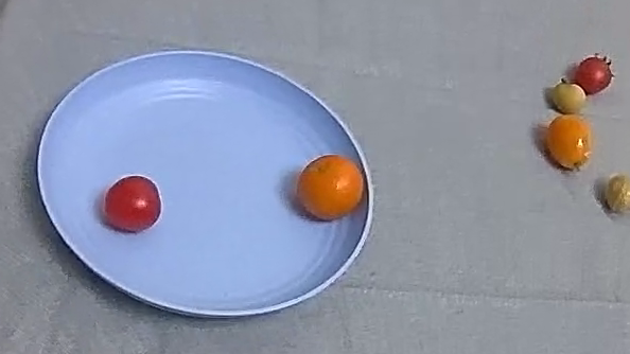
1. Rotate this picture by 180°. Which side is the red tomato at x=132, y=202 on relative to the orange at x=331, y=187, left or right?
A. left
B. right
B
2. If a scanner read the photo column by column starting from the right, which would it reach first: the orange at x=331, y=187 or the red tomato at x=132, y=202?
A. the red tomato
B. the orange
B
